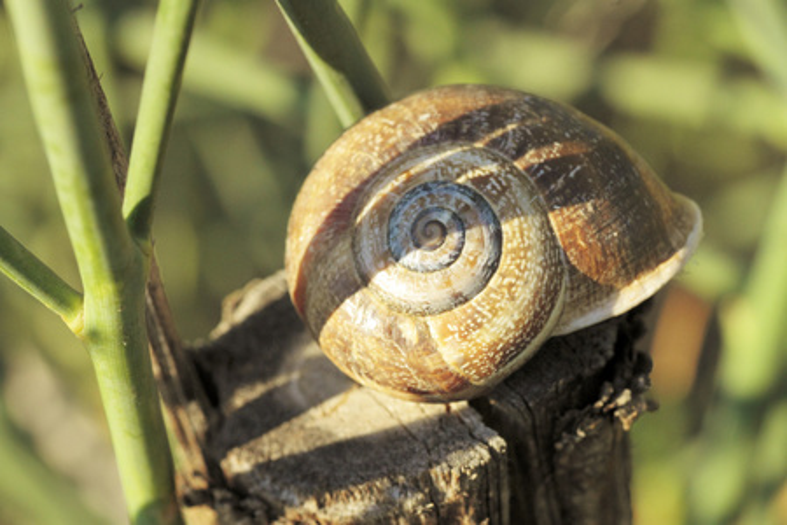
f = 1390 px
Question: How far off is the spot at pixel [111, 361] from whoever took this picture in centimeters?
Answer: 8.8 cm

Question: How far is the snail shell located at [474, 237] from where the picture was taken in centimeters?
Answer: 9.6 cm

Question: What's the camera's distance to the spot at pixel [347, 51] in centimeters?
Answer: 10.0 cm

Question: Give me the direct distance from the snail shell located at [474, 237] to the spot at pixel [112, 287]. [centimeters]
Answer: 2.6 cm

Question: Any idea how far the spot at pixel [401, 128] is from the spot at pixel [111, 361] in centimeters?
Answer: 2.7 cm

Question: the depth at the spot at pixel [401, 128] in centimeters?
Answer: 10.0 cm

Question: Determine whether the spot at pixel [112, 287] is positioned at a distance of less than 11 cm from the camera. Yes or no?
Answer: yes

